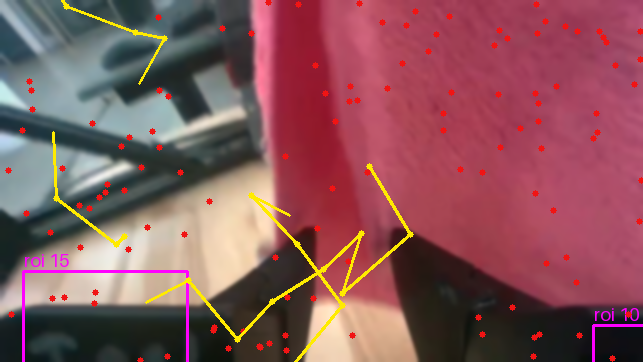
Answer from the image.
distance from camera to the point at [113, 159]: 34.2 centimetres
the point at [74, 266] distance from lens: 32.8 centimetres
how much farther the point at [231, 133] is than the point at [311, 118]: 29.7 centimetres
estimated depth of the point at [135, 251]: 31.9 centimetres
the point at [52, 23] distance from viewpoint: 326.9 centimetres
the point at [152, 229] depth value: 33.9 centimetres
